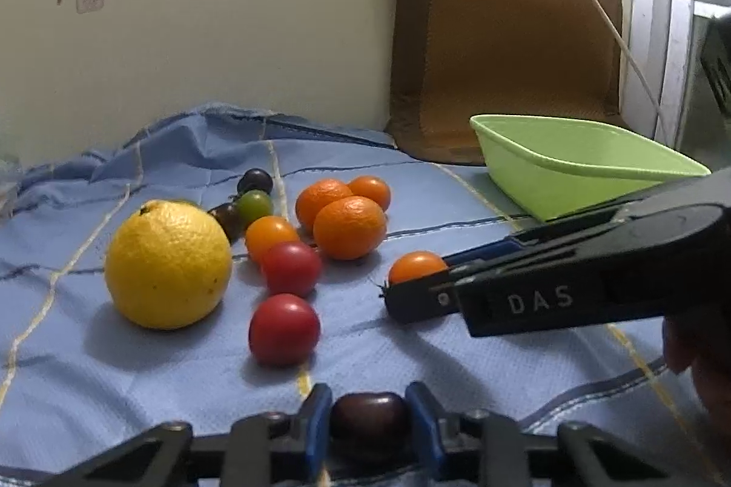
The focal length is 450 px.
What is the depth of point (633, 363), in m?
0.19
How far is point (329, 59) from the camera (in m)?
0.48
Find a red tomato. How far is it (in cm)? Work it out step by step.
Location: (284, 326)
Edges: (284, 294), (284, 366)
Apparent size = 366 - 294 = 72 px
Physical size ~ 3.1 cm
Depth = focal length * physical size / apparent size = 450 * 3.1 / 72 = 19.4 cm
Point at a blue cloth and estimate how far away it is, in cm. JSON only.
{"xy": [12, 372], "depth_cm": 17.4}
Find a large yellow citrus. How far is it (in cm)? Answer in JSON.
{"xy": [167, 260], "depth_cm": 18.7}
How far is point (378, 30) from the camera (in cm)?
47.9
